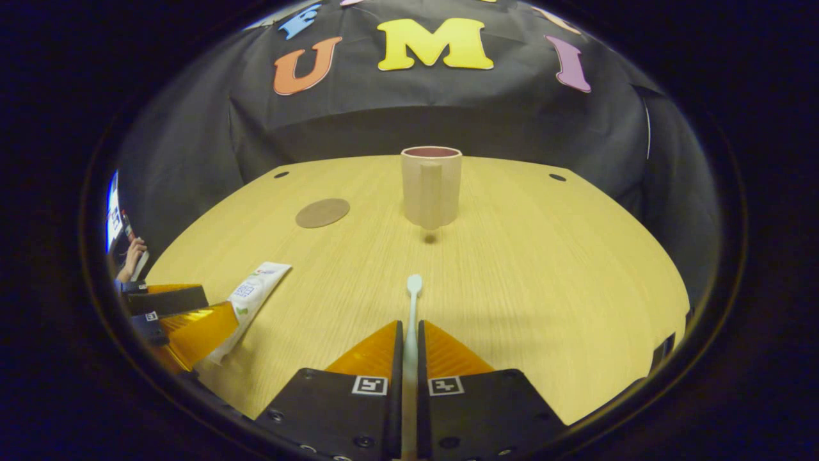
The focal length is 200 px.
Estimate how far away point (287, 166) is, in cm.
64.1
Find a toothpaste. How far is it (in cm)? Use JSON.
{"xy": [253, 297], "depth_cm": 15.8}
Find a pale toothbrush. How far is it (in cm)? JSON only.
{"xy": [413, 291], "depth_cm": 17.9}
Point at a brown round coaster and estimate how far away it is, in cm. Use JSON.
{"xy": [322, 212], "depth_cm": 31.2}
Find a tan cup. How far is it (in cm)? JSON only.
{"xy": [431, 185], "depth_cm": 19.3}
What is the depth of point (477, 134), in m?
0.53
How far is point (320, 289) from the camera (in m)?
0.19
